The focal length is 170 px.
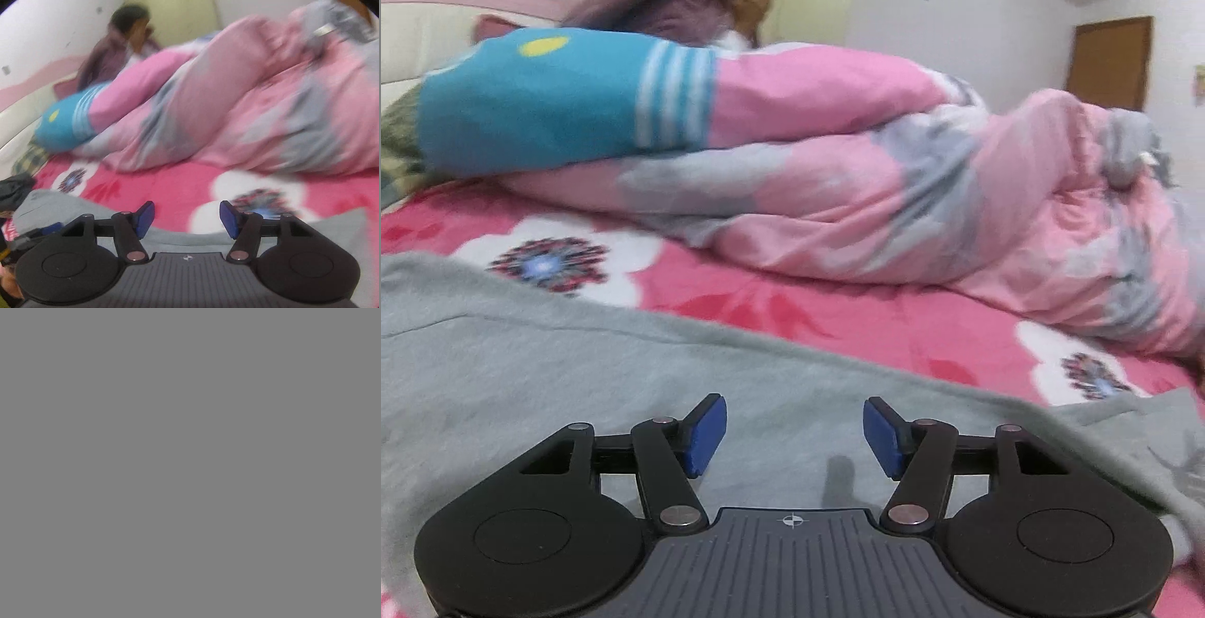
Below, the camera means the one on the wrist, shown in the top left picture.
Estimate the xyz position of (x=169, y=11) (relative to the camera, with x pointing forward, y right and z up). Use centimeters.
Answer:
(143.3, -21.0, 168.7)

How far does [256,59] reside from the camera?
348mm

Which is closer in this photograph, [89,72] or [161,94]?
[161,94]

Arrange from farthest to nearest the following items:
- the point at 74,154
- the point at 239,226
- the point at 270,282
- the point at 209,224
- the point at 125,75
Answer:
the point at 74,154, the point at 125,75, the point at 209,224, the point at 239,226, the point at 270,282

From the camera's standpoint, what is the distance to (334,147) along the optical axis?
0.249m

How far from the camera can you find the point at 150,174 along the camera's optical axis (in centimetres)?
45.1

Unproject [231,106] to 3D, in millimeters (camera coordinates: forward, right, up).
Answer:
(380, 98, 130)

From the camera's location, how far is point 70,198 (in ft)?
1.370

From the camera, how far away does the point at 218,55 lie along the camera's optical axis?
13.35 inches

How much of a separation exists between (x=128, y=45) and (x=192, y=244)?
3.152 feet

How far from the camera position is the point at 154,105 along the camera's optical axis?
1.375 feet

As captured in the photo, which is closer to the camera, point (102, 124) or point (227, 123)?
point (227, 123)

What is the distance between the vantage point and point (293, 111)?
0.286m

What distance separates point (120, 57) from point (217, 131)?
0.719 meters

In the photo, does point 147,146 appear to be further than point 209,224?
Yes

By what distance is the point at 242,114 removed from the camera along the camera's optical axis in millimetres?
374

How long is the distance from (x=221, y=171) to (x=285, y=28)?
416mm

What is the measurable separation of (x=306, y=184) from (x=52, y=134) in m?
0.824

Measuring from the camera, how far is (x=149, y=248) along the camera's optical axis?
0.898 feet

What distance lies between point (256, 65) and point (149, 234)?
17.03 inches

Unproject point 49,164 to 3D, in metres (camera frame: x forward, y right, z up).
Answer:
(0.689, -0.698, -0.008)

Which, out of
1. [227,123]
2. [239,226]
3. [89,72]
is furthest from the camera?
[89,72]

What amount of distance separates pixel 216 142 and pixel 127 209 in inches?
9.98
